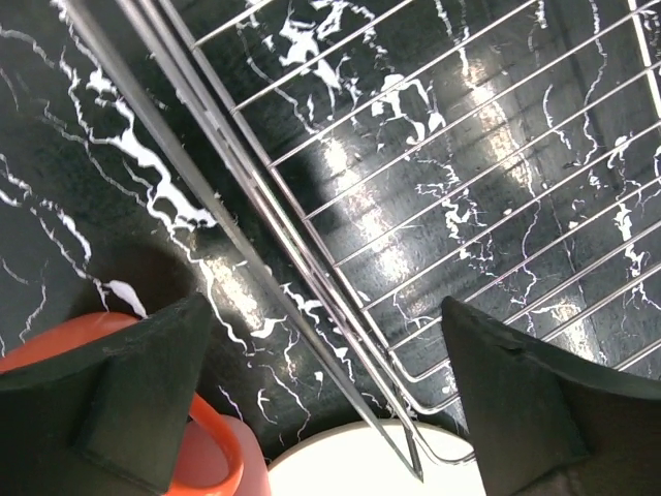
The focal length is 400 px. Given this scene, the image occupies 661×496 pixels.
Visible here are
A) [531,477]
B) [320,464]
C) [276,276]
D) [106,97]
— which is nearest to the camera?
[531,477]

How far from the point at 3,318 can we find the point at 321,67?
0.700ft

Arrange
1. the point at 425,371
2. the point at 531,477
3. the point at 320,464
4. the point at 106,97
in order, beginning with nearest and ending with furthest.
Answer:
the point at 531,477 → the point at 425,371 → the point at 106,97 → the point at 320,464

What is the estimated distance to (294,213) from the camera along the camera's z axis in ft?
0.735

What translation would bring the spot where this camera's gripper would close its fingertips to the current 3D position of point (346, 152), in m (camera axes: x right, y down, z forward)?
(0.010, -0.073, 0.070)

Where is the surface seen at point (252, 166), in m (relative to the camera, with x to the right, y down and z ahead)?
(-0.042, -0.045, 0.213)

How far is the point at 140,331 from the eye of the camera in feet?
0.310

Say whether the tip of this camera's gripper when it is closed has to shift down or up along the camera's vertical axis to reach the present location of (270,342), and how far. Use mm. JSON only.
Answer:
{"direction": "down", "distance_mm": 35}

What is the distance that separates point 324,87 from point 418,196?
0.263 feet

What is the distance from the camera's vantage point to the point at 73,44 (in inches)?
7.24

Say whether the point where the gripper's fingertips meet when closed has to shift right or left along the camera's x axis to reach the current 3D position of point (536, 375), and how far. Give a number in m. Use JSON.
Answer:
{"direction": "right", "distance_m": 0.040}

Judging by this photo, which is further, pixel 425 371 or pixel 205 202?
pixel 205 202

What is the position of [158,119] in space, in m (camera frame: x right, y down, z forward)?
(-0.086, -0.066, 0.199)

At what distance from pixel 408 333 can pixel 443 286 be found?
37 mm

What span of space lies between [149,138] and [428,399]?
0.579ft

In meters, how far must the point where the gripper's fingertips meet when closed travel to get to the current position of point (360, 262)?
0.093

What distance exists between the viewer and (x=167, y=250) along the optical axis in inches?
8.54

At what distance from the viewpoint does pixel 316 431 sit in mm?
267

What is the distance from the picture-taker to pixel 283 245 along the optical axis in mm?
228

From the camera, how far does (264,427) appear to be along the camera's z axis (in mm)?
259

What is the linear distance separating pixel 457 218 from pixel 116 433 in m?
0.218

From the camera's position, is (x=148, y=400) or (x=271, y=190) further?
(x=271, y=190)

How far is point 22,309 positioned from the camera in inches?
8.34

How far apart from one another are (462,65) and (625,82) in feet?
0.345

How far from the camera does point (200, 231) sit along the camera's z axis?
21.7cm

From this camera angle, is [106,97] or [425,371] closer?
[425,371]

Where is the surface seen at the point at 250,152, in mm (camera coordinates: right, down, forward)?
(-43, -52, 211)
